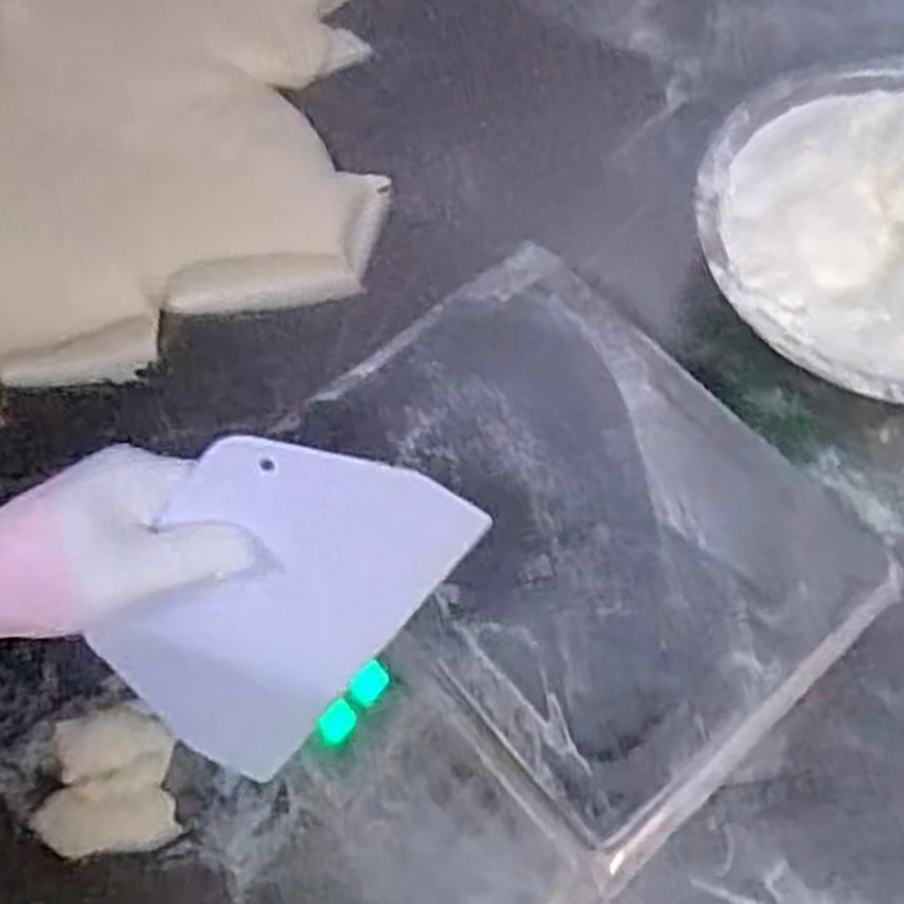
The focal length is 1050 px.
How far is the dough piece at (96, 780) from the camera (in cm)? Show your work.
Edge pixels: (118, 703), (118, 853)
True size ≈ 9.0 cm
Size in pixels = 853 − 703 = 150 px
Distance from the camera = focal length × true size ÷ size in pixels = 1050 × 9.0 ÷ 150 = 63.0 cm
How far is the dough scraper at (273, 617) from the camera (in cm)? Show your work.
Edge pixels: (408, 468), (176, 737)
True size ≈ 16.7 cm
Size in pixels = √((408 − 176)² + (737 − 468)²) = 355 px
Distance from the camera = focal length × true size ÷ size in pixels = 1050 × 16.7 ÷ 355 = 49.4 cm
